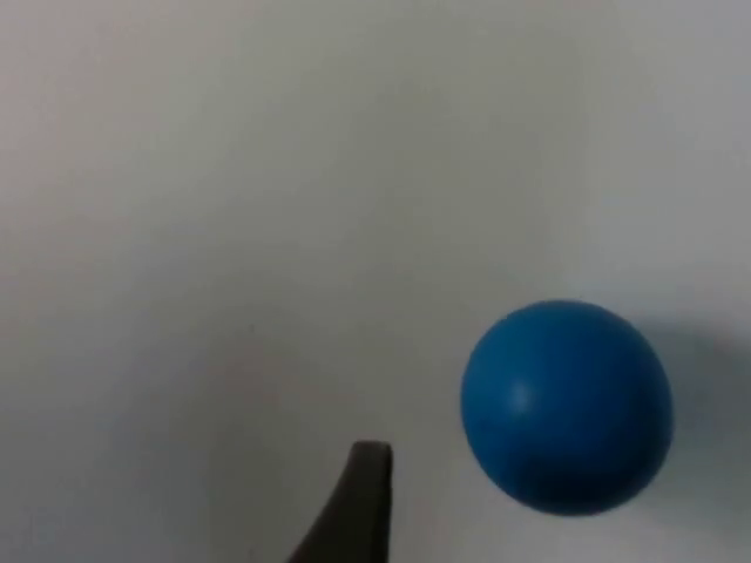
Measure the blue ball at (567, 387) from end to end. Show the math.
True size ≈ 4.3 cm
Edges: (567, 300), (567, 515)
Apparent size = 515 − 300 = 215 px
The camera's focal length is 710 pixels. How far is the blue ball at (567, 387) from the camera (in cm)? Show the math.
Distance from the camera = focal length × true size ÷ apparent size = 710 × 4.3 ÷ 215 = 14.2 cm
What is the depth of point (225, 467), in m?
0.181
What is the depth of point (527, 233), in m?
0.177
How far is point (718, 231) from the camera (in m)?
0.176
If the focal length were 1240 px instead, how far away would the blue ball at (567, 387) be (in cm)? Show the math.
Distance from the camera = focal length × true size ÷ apparent size = 1240 × 4.3 ÷ 215 = 24.8 cm
